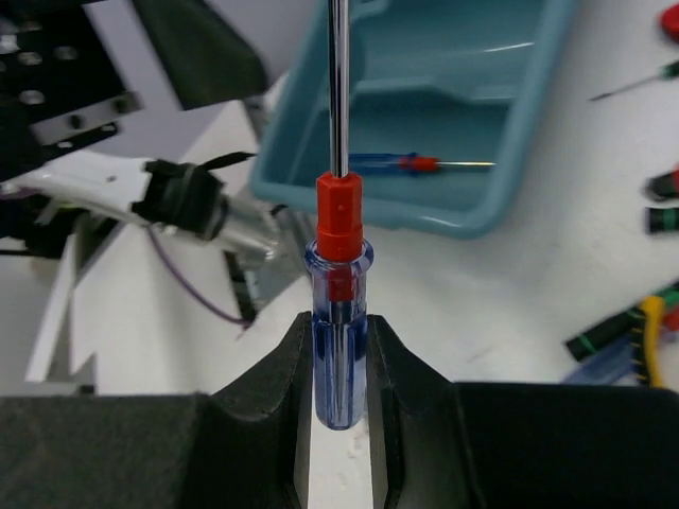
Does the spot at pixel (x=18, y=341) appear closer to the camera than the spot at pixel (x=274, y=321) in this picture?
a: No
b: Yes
a: No
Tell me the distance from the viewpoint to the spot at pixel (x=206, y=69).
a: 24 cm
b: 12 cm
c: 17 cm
c: 17 cm
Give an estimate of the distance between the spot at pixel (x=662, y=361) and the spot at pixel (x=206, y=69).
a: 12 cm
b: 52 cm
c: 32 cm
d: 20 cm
c: 32 cm
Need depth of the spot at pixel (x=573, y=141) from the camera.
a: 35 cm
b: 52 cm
a: 35 cm
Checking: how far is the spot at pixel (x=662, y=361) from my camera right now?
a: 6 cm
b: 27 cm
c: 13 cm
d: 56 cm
b: 27 cm
